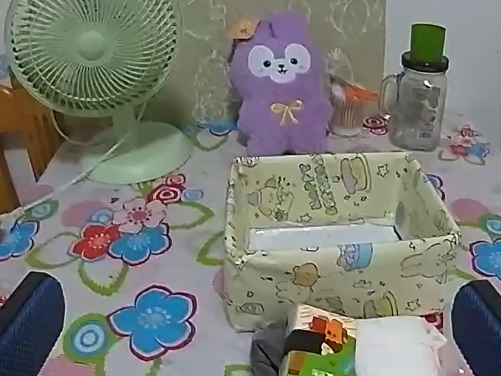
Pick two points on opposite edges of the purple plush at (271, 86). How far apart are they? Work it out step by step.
Actual size: about 12.0 cm
Endpoints: (239, 92), (320, 79)
Size in pixels = sqrt((320 - 239)^2 + (92 - 79)^2) = 82 px
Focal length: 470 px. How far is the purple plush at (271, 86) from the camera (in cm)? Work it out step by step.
Distance from the camera = focal length * actual size / size in pixels = 470 * 12.0 / 82 = 68.8 cm
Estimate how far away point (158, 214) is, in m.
0.570
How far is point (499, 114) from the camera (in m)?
0.829
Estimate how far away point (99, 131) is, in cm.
73.0
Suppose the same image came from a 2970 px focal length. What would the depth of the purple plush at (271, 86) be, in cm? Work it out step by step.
Distance from the camera = focal length * actual size / size in pixels = 2970 * 12.0 / 82 = 434.6 cm
